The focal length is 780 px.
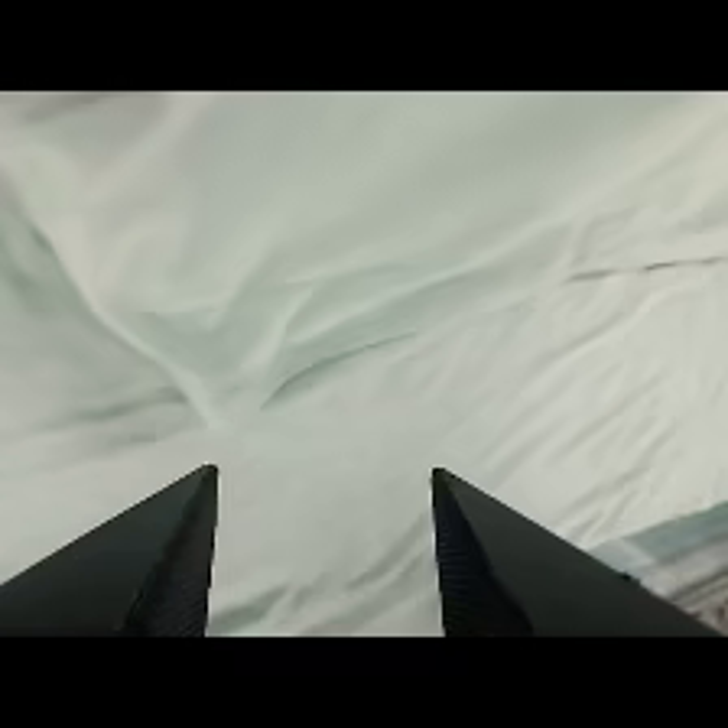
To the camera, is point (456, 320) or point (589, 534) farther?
point (589, 534)

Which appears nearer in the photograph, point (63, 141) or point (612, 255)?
point (63, 141)

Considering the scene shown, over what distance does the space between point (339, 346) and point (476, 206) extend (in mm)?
66

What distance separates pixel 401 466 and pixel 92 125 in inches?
7.79

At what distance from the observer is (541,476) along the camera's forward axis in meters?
0.40

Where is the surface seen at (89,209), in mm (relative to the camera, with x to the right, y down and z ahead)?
(-63, -42, 196)

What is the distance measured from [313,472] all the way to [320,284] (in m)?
0.09

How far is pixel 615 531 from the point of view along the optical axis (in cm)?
49.2

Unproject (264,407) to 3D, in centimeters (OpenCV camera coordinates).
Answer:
(-2.6, 1.1, 27.1)

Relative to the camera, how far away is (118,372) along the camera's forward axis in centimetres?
23.0

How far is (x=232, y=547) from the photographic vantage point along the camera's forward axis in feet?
1.00

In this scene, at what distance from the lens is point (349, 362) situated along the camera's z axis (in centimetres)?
27.9

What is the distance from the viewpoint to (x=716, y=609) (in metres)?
0.67

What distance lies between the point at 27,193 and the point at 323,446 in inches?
5.93

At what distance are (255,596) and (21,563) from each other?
10.8 centimetres

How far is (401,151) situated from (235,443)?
11.4cm

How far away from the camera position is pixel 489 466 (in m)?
0.37

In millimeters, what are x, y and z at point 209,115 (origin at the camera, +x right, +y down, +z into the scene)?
(-32, -65, 194)

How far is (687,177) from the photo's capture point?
315mm

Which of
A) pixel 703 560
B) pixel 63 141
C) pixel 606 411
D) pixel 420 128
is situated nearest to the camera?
pixel 63 141

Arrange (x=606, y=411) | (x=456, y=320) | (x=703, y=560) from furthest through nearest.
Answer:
1. (x=703, y=560)
2. (x=606, y=411)
3. (x=456, y=320)

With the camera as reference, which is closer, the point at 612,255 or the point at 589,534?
the point at 612,255

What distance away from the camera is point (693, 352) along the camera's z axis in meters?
0.41
